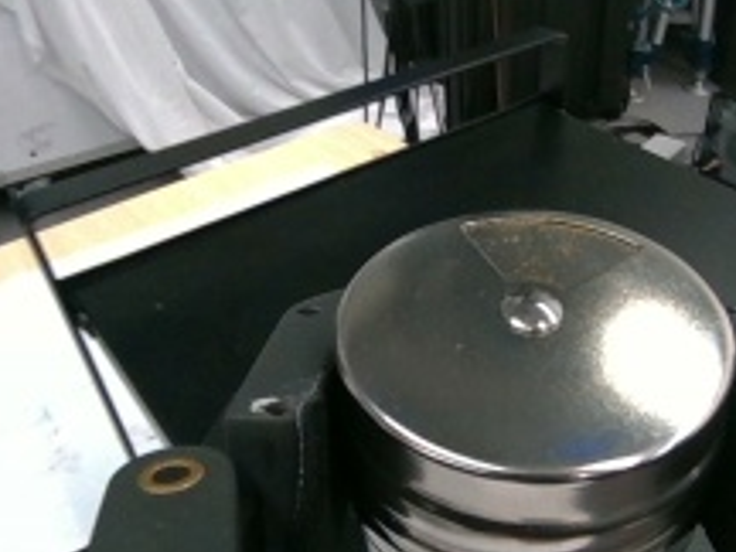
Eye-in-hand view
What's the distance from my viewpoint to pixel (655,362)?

7.0 centimeters

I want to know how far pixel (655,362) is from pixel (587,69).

203.8 centimeters

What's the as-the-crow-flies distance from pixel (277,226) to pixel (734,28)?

223.2 centimeters

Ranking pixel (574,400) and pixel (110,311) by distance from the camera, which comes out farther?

Pixel (110,311)

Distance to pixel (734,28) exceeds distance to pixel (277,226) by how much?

181.4 centimeters

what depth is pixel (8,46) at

165.4 centimeters

